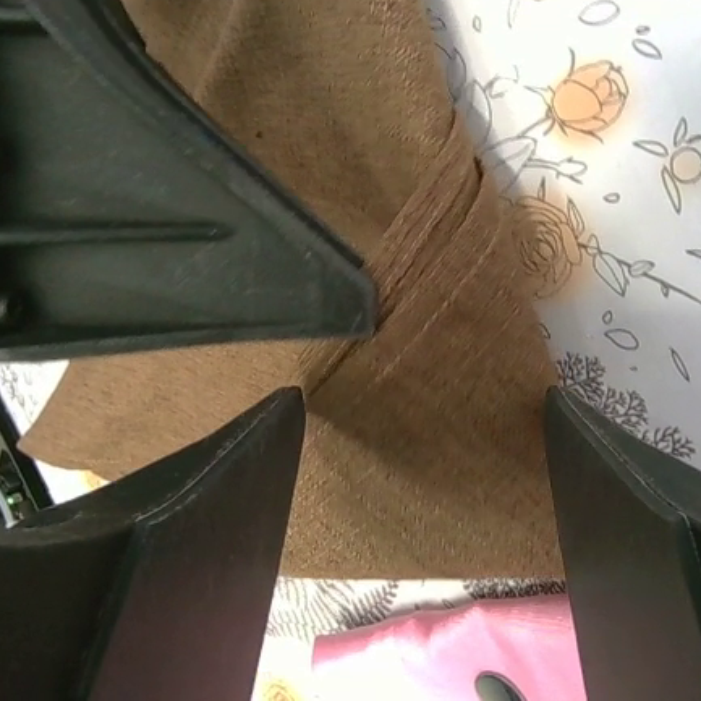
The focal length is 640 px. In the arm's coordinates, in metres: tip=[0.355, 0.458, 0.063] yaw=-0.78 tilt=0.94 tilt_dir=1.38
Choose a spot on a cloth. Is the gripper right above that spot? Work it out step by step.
Cloth: at (292, 29)
Spot straight below the gripper: (457, 389)
Error right in the image ≈ -0.064 m
Error up in the image ≈ 0.099 m
Image right, in the arm's axes = (cos(yaw), sin(yaw)) = (cos(-0.78), sin(-0.78)) = (0.711, -0.703)
Image up, in the arm's axes = (-sin(yaw), cos(yaw)) = (0.703, 0.711)
Move = error right × image right + error up × image up = -0.064 × (0.711, -0.703) + 0.099 × (0.703, 0.711) = (0.024, 0.115) m
Target = tip + move = (0.355, 0.458) + (0.024, 0.115) = (0.379, 0.573) m
Distance to move = √(0.024² + 0.115²) = 0.117 m
Lined up (within 0.02 m)? 0.117 ≥ 0.02, so no
